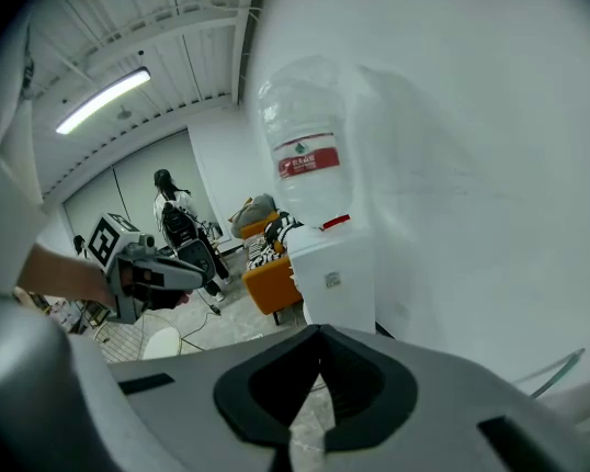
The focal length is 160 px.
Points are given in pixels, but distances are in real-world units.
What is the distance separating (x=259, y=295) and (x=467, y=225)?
1.224 metres

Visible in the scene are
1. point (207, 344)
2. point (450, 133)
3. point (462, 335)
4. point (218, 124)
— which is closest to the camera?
point (450, 133)

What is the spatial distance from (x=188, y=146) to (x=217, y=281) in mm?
2428

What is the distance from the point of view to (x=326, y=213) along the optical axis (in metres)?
0.502

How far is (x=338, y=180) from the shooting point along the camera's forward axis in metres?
0.458

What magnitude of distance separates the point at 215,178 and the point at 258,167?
78.0cm

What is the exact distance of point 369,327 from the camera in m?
0.604

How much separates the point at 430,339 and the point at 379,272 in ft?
1.303

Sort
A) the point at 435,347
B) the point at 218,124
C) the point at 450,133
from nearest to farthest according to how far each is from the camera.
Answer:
the point at 450,133 → the point at 435,347 → the point at 218,124

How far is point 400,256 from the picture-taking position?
56.5 centimetres

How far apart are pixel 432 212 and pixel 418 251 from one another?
6.29 inches

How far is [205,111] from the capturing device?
2.438 metres

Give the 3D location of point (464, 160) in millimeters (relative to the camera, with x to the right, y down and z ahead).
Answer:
(382, -183, 246)

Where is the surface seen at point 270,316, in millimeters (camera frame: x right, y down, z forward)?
(-240, 734, 1425)

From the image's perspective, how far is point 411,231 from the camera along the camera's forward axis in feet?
1.570

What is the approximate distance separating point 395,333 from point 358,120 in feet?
3.555

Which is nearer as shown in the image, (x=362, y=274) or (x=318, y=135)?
(x=318, y=135)

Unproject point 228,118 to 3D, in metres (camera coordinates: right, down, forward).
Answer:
(-1.227, -2.086, 2.570)

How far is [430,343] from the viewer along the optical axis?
0.503 metres

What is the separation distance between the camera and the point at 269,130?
499mm

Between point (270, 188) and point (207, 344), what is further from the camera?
point (270, 188)

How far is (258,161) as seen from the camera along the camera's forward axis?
2.825m
